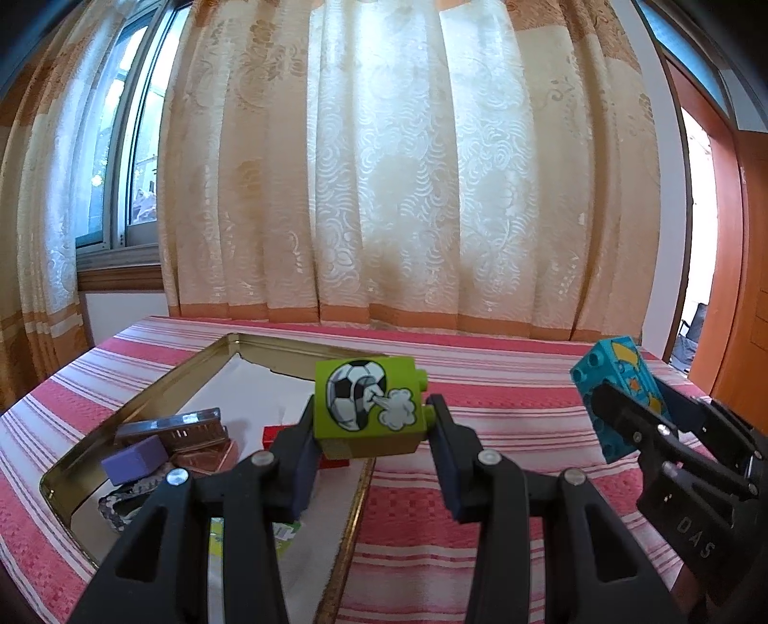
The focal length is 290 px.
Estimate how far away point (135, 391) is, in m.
0.265
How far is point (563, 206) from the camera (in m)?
0.429
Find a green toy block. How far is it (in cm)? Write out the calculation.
Position in the image: (369, 410)
Endpoints: (314, 411), (422, 404)
Size in pixels = √((422 - 314)² + (411 - 404)²) = 108 px
True size ≈ 3.7 cm
Depth = focal length × true size / size in pixels = 290 × 3.7 / 108 = 9.9 cm
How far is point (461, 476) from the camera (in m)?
0.071
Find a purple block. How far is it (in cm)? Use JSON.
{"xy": [139, 460], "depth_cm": 12.3}
